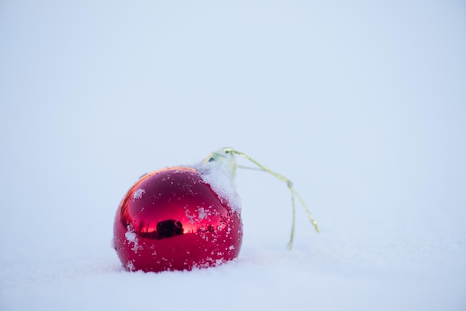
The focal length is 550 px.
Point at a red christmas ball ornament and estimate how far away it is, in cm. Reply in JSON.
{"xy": [186, 216], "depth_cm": 25.0}
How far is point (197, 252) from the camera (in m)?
0.25
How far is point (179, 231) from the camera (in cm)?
24.8
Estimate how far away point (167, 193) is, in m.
0.26
